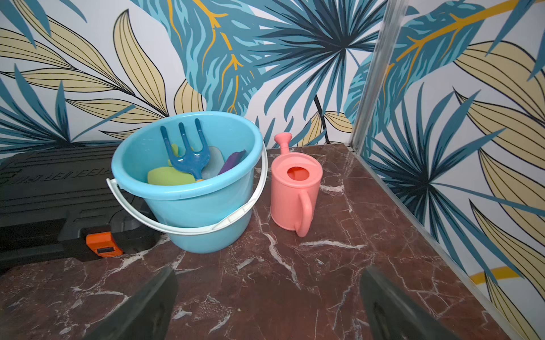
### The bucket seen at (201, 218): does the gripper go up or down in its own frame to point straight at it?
down

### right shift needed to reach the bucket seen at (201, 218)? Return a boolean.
false

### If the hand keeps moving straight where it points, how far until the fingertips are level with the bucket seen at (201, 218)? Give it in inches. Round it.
6 in

